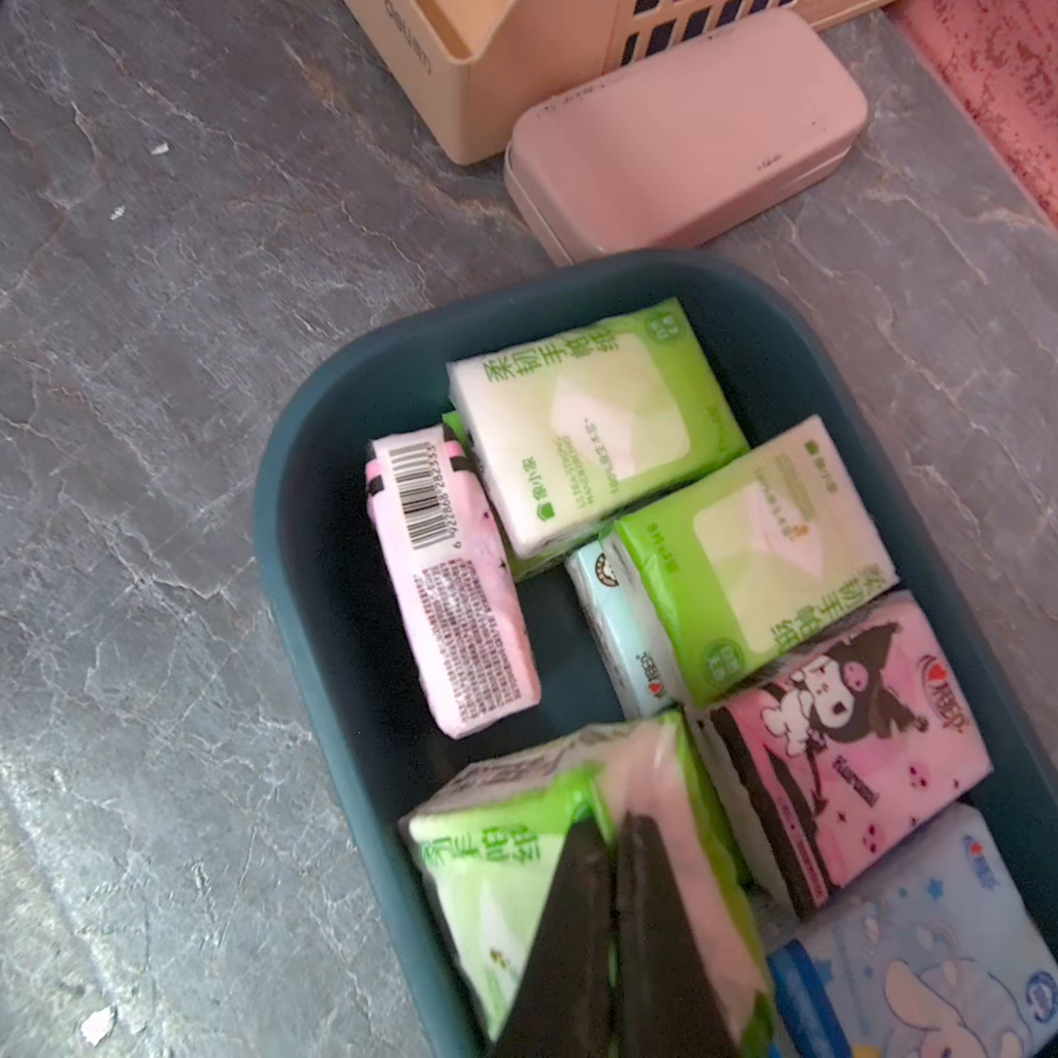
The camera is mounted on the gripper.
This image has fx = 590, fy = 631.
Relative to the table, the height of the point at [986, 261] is 0.000 m.
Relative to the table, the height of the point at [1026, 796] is 0.060 m.
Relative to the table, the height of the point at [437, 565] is 0.056 m.
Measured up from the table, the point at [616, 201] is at 0.029 m.
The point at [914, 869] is 0.059 m above the table.
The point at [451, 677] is 0.056 m above the table.
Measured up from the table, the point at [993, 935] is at 0.060 m.
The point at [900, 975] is 0.061 m above the table.
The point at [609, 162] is 0.029 m above the table.
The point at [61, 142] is 0.000 m above the table.
